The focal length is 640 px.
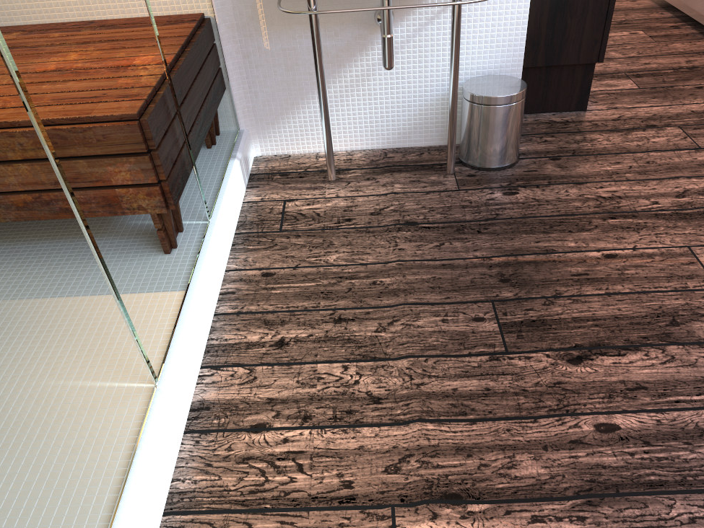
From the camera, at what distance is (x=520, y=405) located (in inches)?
55.7

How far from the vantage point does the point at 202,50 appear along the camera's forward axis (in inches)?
77.6

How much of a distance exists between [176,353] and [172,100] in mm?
636

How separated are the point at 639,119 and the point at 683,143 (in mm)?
252

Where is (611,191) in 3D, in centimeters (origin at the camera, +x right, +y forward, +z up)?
(87, 215, 24)

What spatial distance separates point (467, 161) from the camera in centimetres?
234

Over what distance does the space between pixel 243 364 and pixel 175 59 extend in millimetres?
804

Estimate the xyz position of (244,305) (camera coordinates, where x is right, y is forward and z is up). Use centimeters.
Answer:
(-30, 177, -12)

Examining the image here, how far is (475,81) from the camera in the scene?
2.27 metres

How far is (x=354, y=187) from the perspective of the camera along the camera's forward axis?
2287 millimetres

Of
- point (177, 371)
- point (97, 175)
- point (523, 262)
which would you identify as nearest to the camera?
point (97, 175)

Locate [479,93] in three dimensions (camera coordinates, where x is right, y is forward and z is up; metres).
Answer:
(0.43, 2.17, 0.57)

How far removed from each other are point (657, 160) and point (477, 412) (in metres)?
1.40

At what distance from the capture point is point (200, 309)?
5.29 ft

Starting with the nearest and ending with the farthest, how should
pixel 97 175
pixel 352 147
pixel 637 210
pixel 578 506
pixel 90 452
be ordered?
pixel 90 452, pixel 97 175, pixel 578 506, pixel 637 210, pixel 352 147

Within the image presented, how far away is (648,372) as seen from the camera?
4.82 feet

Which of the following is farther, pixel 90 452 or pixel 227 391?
pixel 227 391

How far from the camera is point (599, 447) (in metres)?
1.31

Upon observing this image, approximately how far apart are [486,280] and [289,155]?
1082mm

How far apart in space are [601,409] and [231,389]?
0.84 metres

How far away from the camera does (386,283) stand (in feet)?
5.93

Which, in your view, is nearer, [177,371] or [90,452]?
[90,452]

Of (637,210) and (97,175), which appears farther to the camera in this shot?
(637,210)
